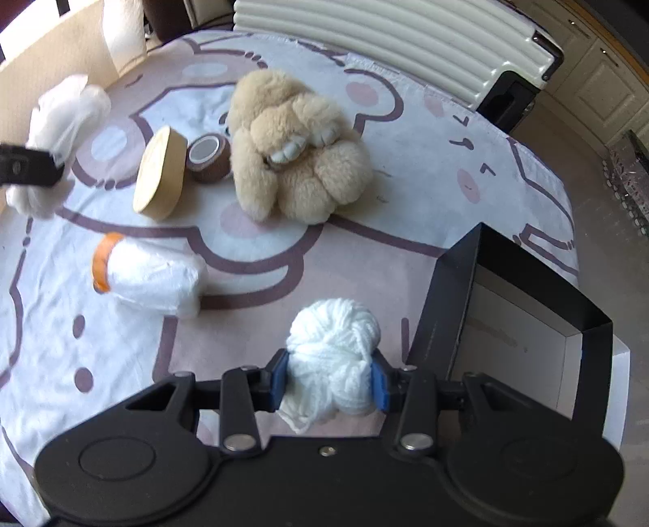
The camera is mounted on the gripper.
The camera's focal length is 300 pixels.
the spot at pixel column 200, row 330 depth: 0.20 m
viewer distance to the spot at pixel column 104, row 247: 0.17 m
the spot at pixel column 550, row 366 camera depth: 0.24 m
